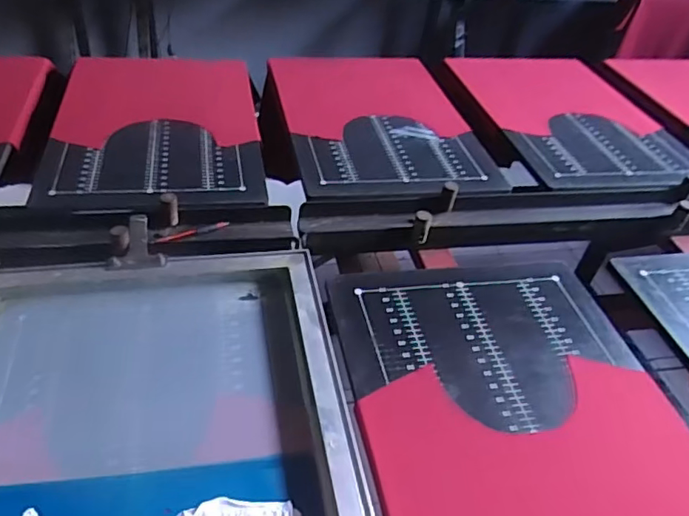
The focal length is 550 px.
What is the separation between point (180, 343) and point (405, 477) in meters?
0.317

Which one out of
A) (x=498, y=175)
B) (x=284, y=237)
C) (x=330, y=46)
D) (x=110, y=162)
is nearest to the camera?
(x=284, y=237)

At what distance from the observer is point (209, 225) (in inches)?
33.89

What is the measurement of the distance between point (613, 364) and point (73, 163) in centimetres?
90.6

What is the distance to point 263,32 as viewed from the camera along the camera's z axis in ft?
6.996

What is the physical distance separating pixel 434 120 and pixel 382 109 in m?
0.112

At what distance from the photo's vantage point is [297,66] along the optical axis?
51.98 inches

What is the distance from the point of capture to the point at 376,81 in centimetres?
129.5

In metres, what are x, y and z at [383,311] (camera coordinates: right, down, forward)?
(0.055, 0.076, 0.787)

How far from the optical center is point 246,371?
0.670 meters

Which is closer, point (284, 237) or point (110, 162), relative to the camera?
point (284, 237)

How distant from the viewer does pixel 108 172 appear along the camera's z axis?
0.935 meters

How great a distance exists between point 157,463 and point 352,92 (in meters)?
0.919

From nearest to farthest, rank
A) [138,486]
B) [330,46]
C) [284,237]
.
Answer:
[138,486]
[284,237]
[330,46]

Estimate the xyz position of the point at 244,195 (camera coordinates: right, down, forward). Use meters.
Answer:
(-0.172, -0.108, 0.938)

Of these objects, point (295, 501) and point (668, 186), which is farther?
point (668, 186)

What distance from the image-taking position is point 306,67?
132.2 centimetres

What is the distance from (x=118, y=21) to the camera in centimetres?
215.8

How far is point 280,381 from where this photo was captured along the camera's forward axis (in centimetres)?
66.9

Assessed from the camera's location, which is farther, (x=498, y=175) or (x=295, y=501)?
(x=498, y=175)

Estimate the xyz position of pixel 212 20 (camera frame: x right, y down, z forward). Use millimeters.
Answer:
(-496, -894, 2041)

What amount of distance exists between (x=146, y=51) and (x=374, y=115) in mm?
1183

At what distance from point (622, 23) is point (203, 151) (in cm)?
166.4
